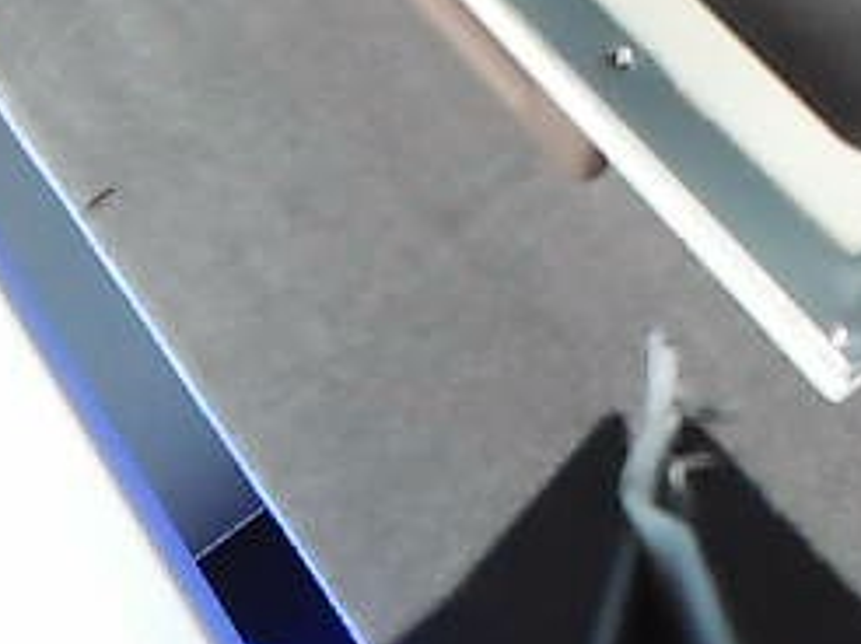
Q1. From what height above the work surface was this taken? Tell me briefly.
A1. The camera is at 38.8 cm.

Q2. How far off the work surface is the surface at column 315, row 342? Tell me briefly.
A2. Its height is 0.0 cm.

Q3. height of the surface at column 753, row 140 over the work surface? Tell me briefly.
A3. It's 10.6 cm up.

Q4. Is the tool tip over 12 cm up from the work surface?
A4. Yes

